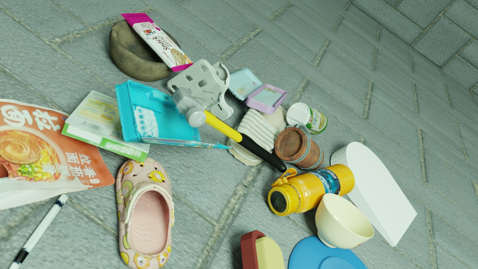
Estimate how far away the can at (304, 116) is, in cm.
91.6
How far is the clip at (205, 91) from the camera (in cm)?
77.9
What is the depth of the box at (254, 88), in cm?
90.9
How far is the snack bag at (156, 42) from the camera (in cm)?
77.0
